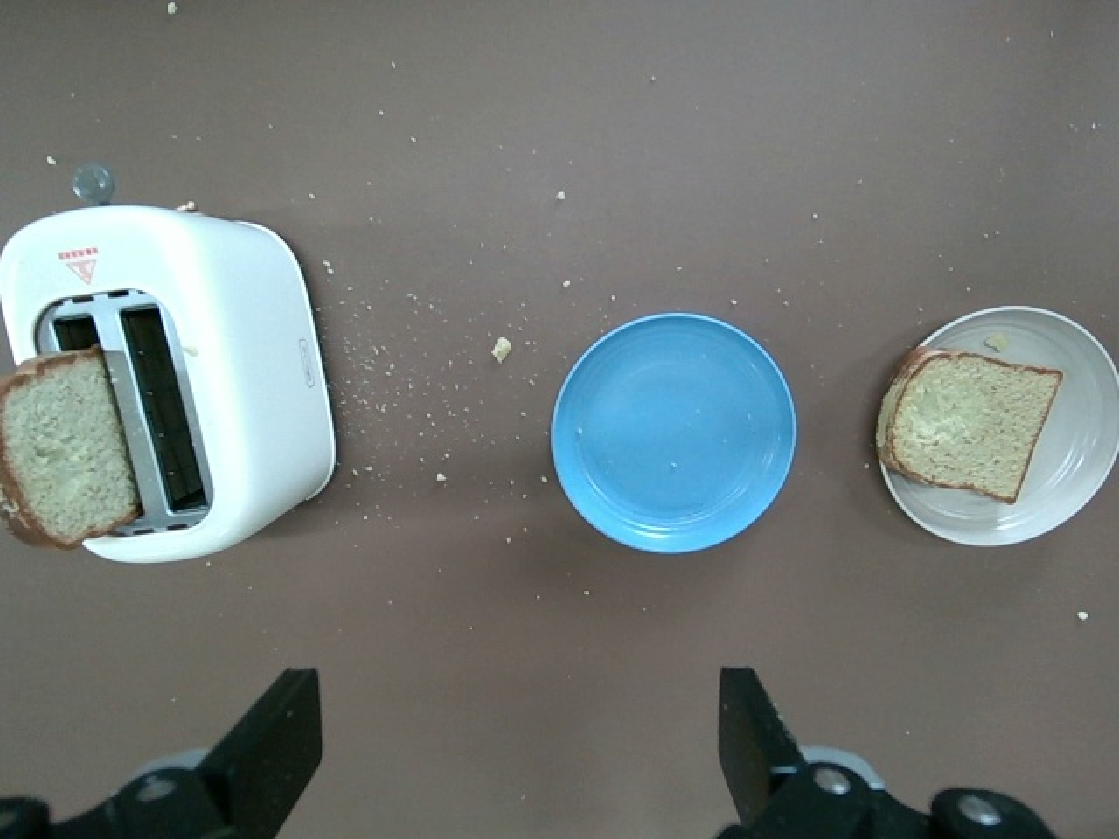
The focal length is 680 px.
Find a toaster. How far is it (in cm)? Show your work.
Pixel: (193, 301)
Edge pixels: (130, 206), (216, 549)
Span in pixels = √((216 − 130)² + (549 − 206)²) = 354 px
Real span ≈ 21.2 cm
Depth = focal length × real span ÷ span in pixels = 680 × 21.2 ÷ 354 = 40.7 cm
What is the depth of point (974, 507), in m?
0.567
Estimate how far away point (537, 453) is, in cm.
57.6
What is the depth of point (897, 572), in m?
0.588
